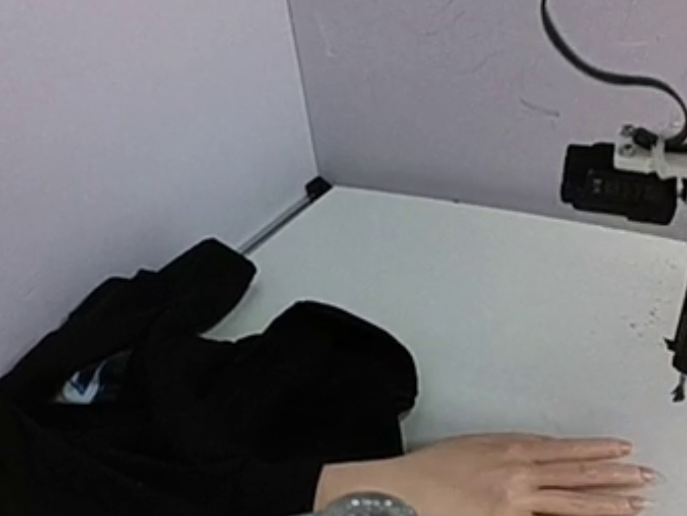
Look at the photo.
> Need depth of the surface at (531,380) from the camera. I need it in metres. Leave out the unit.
0.502
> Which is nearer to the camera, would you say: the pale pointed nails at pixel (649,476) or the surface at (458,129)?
pale pointed nails at pixel (649,476)
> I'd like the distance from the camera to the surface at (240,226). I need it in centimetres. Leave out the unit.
80.0
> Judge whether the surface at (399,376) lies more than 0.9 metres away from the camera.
nope
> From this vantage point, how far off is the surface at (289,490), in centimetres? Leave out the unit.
39.0
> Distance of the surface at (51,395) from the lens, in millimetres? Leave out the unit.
531
